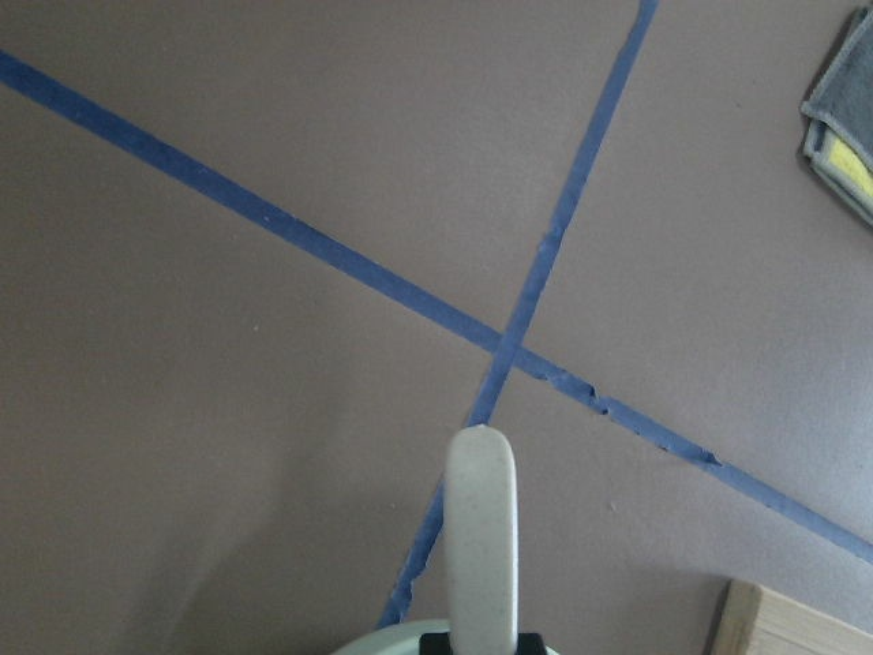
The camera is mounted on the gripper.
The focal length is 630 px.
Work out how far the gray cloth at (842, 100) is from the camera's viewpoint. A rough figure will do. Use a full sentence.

The camera sees the gray cloth at (842, 100) at a depth of 36 centimeters.

